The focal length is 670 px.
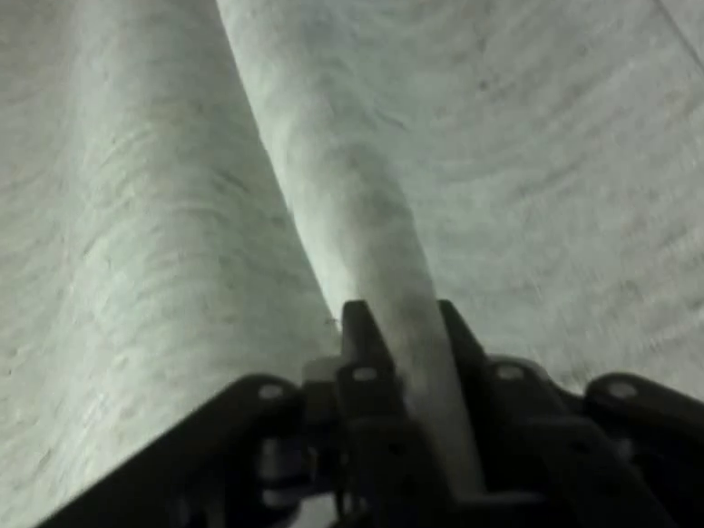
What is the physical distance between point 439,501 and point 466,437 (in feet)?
0.152

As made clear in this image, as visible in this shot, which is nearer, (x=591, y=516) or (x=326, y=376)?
(x=591, y=516)

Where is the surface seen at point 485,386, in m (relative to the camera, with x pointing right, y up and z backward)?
(0.025, -0.023, -0.128)

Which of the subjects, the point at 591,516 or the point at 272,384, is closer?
the point at 591,516

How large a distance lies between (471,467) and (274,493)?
38 millimetres

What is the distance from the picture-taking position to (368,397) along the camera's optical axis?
120mm

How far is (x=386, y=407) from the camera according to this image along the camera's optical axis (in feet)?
0.383

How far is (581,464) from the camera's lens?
0.098m

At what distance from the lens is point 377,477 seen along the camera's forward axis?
92 mm

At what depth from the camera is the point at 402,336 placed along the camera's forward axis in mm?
153

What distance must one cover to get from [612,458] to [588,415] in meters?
0.026

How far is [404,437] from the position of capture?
0.101m

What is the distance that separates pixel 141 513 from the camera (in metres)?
0.088

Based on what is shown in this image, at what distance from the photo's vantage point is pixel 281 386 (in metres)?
0.121

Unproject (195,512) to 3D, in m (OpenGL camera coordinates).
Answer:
(-0.023, -0.036, -0.095)

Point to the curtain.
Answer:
[172,231]

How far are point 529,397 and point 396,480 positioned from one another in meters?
0.040
